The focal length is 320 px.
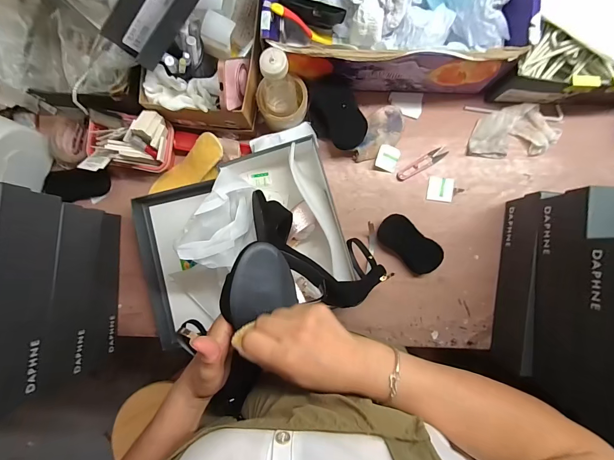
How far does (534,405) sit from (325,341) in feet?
0.655

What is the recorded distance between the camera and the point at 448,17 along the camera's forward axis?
0.533 metres

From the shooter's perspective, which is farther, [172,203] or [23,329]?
[172,203]

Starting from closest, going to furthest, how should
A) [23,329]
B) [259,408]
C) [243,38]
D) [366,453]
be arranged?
[366,453] → [259,408] → [23,329] → [243,38]

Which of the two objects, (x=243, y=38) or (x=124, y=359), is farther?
(x=124, y=359)

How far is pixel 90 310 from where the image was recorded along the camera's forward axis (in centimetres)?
124.7

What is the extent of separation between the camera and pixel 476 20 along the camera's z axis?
1.714 feet

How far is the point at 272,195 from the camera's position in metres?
0.633

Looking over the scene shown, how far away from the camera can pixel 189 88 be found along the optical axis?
562 millimetres

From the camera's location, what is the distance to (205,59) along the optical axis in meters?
0.572

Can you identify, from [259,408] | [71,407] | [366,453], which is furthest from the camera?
[71,407]

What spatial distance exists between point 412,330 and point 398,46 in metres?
0.497

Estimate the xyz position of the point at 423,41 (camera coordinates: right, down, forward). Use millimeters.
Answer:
(185, -301, 541)

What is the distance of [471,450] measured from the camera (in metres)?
0.292

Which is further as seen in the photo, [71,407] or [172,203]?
[71,407]

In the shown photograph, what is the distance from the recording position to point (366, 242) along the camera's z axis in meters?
0.625

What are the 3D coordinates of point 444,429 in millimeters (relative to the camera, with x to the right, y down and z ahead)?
(128, 188, 294)

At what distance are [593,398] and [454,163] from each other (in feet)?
1.358

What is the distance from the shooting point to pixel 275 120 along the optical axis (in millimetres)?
584

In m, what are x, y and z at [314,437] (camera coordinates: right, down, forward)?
(0.005, 0.164, 0.242)

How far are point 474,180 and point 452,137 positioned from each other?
3.65 inches

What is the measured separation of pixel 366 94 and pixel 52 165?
25.93 inches

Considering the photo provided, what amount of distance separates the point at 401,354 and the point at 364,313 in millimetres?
306
